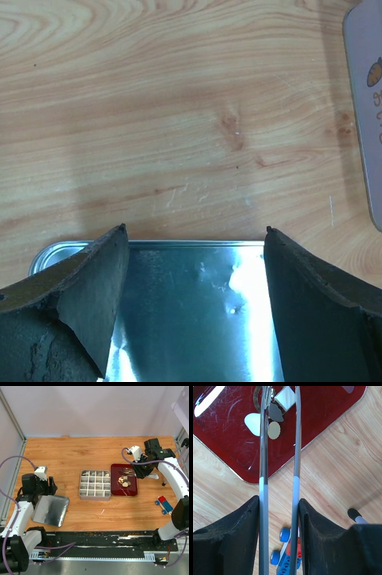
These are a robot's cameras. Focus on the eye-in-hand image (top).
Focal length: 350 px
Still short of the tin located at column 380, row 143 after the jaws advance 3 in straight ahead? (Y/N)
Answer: Y
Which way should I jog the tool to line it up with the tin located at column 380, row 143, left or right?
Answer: right
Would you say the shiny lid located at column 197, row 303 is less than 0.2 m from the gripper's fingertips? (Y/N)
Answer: Y
